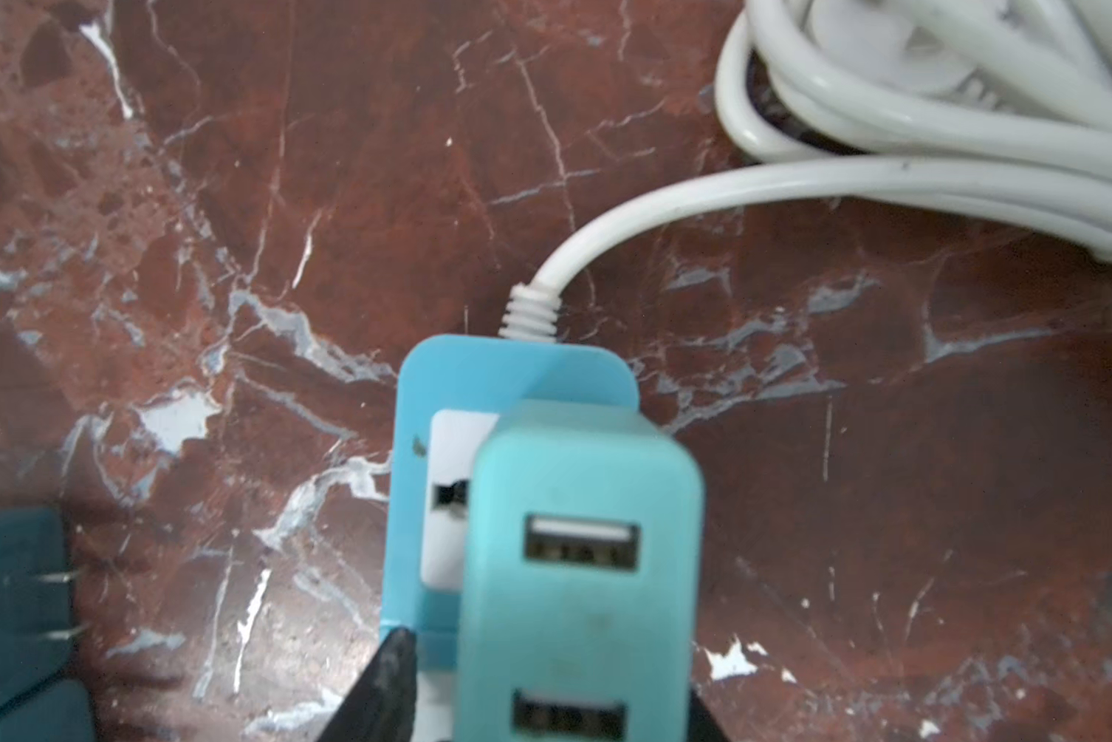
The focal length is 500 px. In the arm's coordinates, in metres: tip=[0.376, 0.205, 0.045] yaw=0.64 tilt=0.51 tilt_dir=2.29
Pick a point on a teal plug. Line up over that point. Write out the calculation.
Teal plug: at (582, 594)
Where the gripper would land: (525, 579)
Error right in the image ≈ 0.008 m
Error up in the image ≈ 0.026 m (measured parallel to the ground, though from here the point appears below the landing spot)
Image right, in the arm's axes = (cos(yaw), sin(yaw)) = (cos(0.64), sin(0.64)) = (0.802, 0.597)
Image up, in the arm's axes = (-sin(yaw), cos(yaw)) = (-0.597, 0.802)
Move = error right * image right + error up * image up = 0.008 * (0.802, 0.597) + 0.026 * (-0.597, 0.802) = (-0.009, 0.026) m
Target = tip + move = (0.376, 0.205) + (-0.009, 0.026) = (0.367, 0.231) m
Distance to move = sqrt((-0.009)^2 + 0.026^2) = 0.028 m
Lined up before the move (within 0.02 m)? 0.028 >= 0.02, so no
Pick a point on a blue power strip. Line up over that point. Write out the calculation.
Blue power strip: at (438, 396)
Where the gripper would land: (525, 579)
Error right in the image ≈ -0.017 m
Error up in the image ≈ 0.045 m
Image right, in the arm's axes = (cos(yaw), sin(yaw)) = (cos(0.64), sin(0.64)) = (0.802, 0.597)
Image up, in the arm's axes = (-sin(yaw), cos(yaw)) = (-0.597, 0.802)
Move = error right * image right + error up * image up = -0.017 * (0.802, 0.597) + 0.045 * (-0.597, 0.802) = (-0.040, 0.026) m
Target = tip + move = (0.376, 0.205) + (-0.040, 0.026) = (0.336, 0.231) m
Distance to move = sqrt((-0.040)^2 + 0.026^2) = 0.048 m
Lined up before the move (within 0.02 m)? 0.048 >= 0.02, so no
